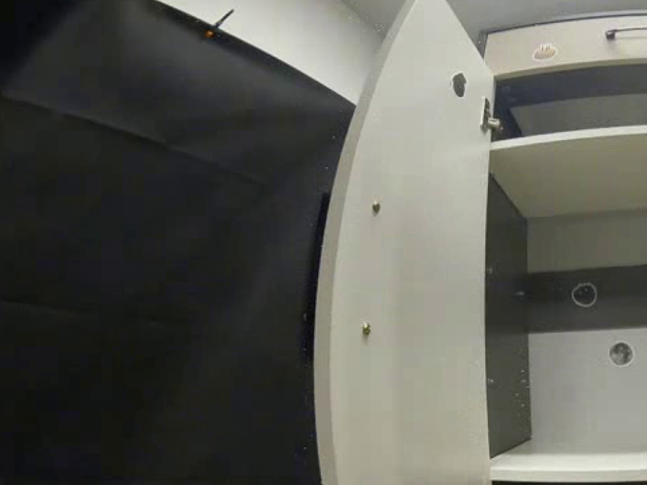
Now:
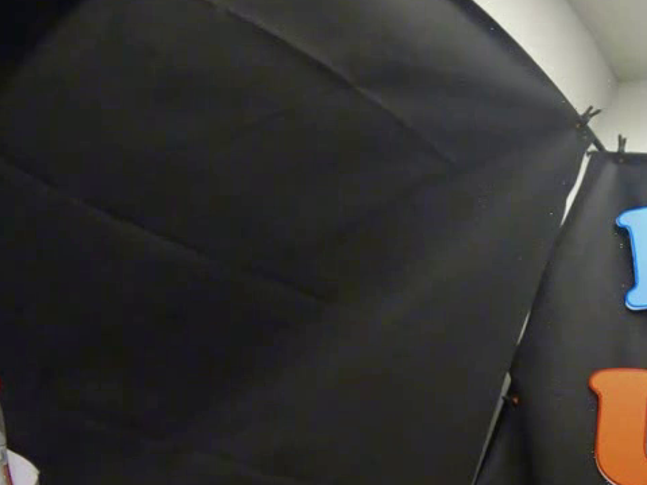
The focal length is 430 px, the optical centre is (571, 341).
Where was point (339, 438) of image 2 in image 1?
[237, 433]
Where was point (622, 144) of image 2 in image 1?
hidden
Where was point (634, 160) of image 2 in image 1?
hidden
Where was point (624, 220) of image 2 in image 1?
hidden
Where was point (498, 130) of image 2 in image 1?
[290, 148]
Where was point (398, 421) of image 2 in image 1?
[278, 407]
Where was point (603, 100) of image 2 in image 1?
hidden
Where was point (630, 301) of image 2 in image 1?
hidden
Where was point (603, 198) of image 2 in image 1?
hidden
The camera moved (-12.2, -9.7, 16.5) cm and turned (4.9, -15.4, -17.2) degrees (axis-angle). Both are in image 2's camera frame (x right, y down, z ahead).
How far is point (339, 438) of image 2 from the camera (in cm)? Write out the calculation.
Match in image 1: (237, 433)
Lens distortion: too large to triangulate
Estimated depth ≈ 65.1 cm
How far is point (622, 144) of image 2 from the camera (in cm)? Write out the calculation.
Match in image 1: hidden, so can't triangulate
Estimated depth ≈ 119.0 cm
